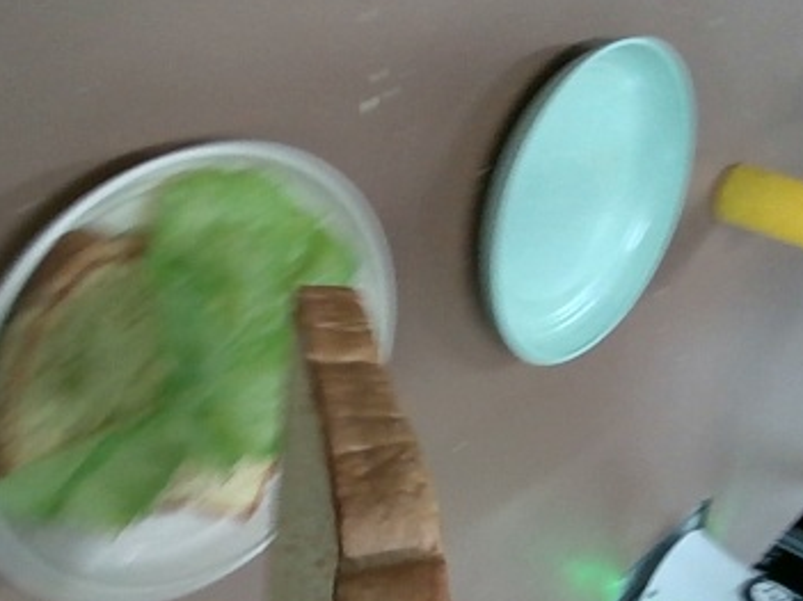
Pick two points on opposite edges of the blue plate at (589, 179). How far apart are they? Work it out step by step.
Actual size: about 20.2 cm
Edge pixels: (551, 364), (618, 42)
Size in the image = sqrt((618 - 551)^2 + (364 - 42)^2) = 329 px
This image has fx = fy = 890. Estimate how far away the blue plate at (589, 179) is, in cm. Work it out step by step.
Distance = focal length * actual size / size in the image = 890 * 20.2 / 329 = 54.6 cm
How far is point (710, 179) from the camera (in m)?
0.72
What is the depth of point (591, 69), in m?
0.50
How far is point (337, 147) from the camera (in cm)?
40.4
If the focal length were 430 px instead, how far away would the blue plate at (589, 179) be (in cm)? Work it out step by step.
Distance = focal length * actual size / size in the image = 430 * 20.2 / 329 = 26.4 cm
